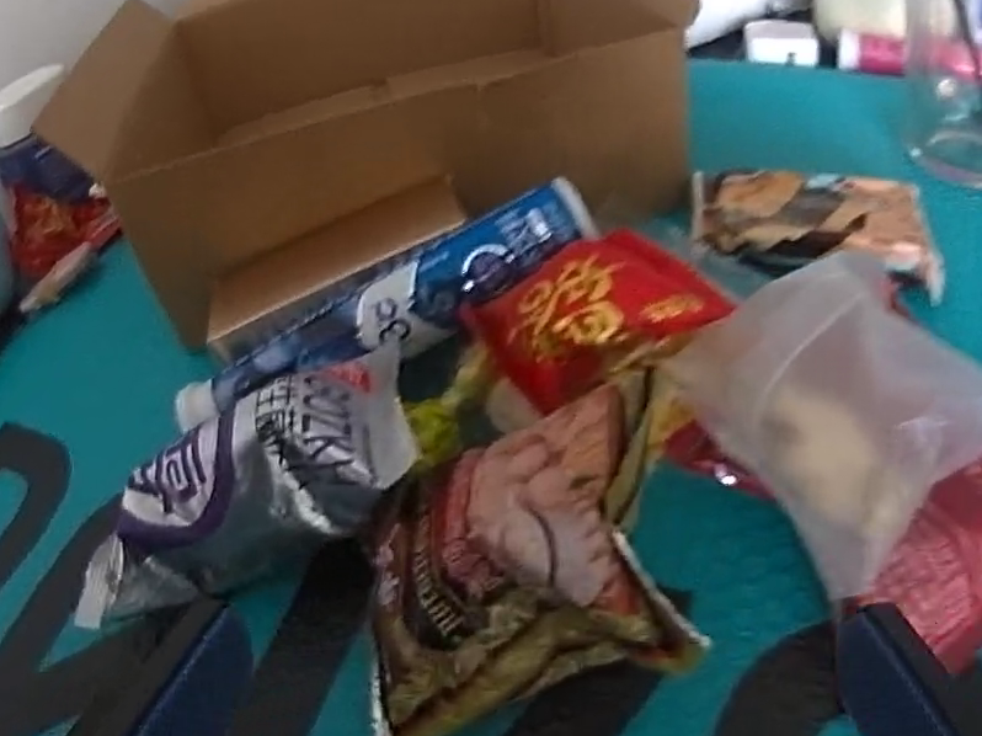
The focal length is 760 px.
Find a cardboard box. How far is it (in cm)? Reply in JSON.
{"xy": [339, 70], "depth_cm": 45.2}
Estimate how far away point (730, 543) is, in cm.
20.3
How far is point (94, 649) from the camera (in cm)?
19.8
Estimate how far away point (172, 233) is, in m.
0.258
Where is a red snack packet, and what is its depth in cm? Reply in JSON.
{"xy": [612, 303], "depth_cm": 19.5}
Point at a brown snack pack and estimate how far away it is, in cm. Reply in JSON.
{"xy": [510, 586], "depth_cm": 15.4}
